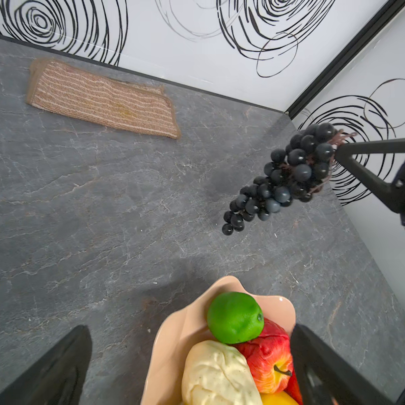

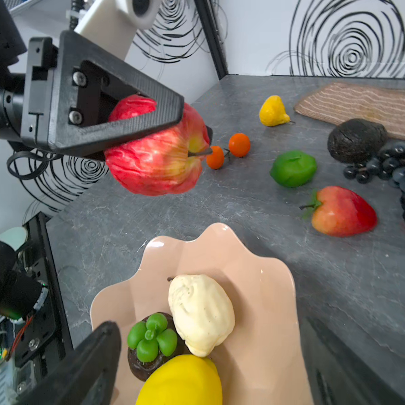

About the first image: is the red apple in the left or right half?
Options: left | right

right

